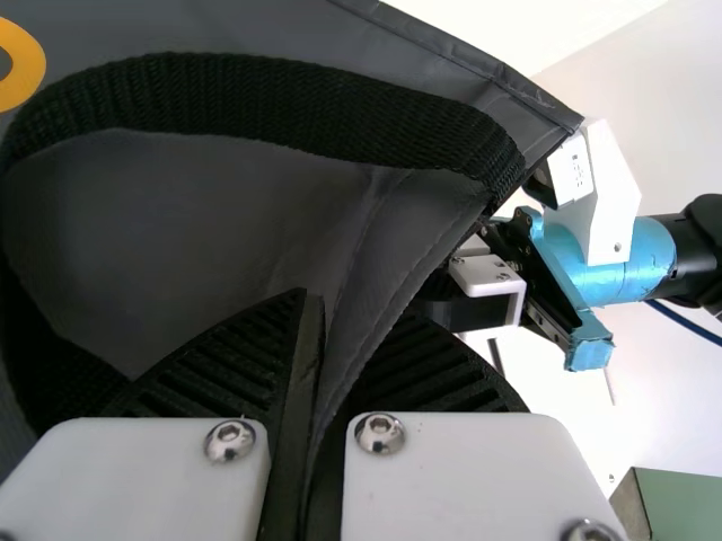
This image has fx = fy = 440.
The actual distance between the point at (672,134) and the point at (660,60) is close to 11 centimeters.
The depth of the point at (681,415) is 66 centimeters.
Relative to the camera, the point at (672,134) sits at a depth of 63 centimeters.
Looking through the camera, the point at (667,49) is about 63 centimeters away.
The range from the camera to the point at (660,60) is 63 centimeters.
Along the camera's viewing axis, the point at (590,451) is 64 centimeters out.
